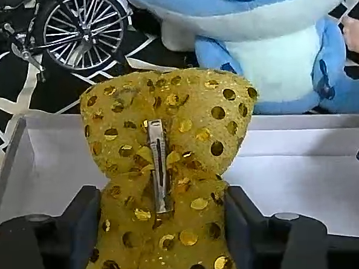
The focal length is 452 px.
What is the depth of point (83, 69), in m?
0.354
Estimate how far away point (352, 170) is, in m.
0.264
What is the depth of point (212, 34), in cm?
27.5
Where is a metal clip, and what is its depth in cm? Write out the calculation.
Position in the image: (158, 168)
Edges: (155, 120), (164, 213)
Apparent span = sqrt((164 - 155)^2 + (213 - 120)^2) = 93 px
Real span: about 3.2 cm
Depth = focal length * real span / apparent span = 452 * 3.2 / 93 = 15.6 cm
